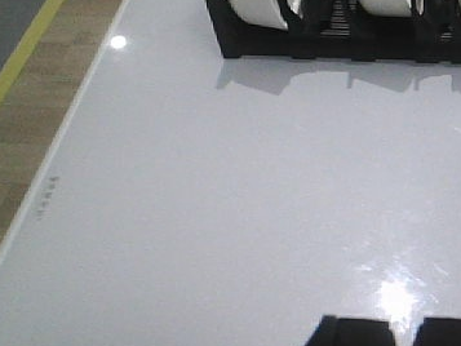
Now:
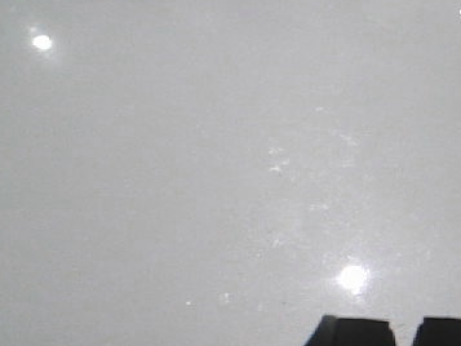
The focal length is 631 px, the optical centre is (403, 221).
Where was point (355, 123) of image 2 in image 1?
[435, 274]
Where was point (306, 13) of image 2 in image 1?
[393, 145]
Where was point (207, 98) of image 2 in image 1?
[297, 234]
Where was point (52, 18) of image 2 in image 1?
[158, 133]
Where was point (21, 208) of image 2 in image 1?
[125, 342]
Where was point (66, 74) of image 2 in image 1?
[170, 197]
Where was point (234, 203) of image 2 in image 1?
out of view
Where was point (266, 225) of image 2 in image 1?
out of view
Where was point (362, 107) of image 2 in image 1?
[442, 257]
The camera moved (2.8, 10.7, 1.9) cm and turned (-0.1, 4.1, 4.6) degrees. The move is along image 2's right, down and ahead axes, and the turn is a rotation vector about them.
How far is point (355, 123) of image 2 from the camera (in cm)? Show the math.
In image 1: (435, 274)
Lens distortion: small
Without the rotation = (435, 274) rotated by (0.1, -4.1, -4.6) degrees = (394, 272)
Parallax in y = 272 - 123 = 149 px
Pixels from centre = 272 - 221 = 51 px
Depth = (focal length · move down - pixels from centre · move ahead) / parallax = (631 · 10.7 - 51 · 1.9) / 149 = (6751.7 - 96.9) / 149 = 6654.8 / 149 = 44.7 cm
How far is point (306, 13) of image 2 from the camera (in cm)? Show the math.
In image 1: (393, 145)
Lens distortion: small
Without the rotation = (393, 145) rotated by (0.1, -4.1, -4.6) degrees = (342, 146)
Parallax in y = 146 - 13 = 133 px
Pixels from centre = 146 - 221 = -75 px
Depth = (focal length · move down - pixels from centre · move ahead) / parallax = (631 · 10.7 - (-75) · 1.9) / 133 = (6751.7 - (-142.5)) / 133 = 6894.2 / 133 = 51.8 cm
